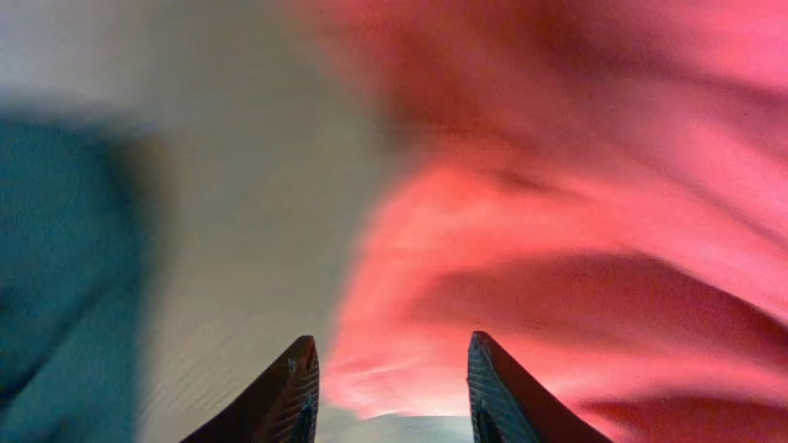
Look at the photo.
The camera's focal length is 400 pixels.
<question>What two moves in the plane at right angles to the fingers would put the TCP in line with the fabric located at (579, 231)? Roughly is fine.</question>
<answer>right 6 cm and up 2 cm</answer>
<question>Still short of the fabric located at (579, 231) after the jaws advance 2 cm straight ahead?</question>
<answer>yep</answer>
